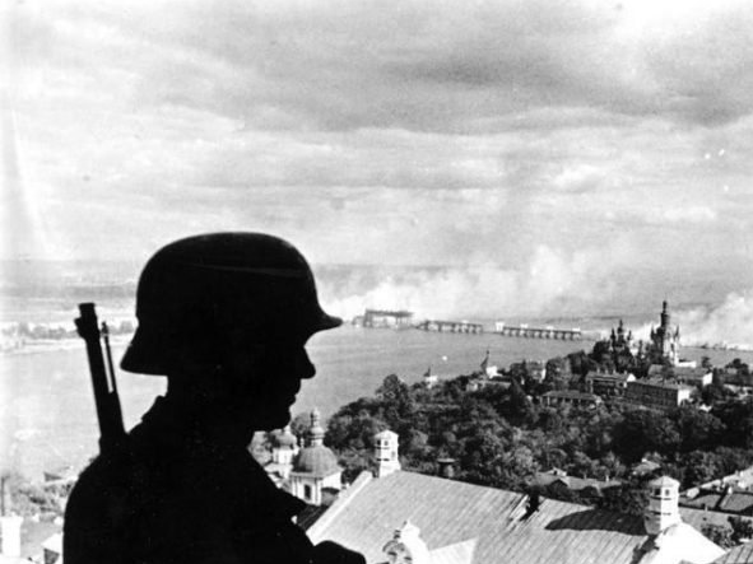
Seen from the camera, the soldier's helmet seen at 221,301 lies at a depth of 6 feet.
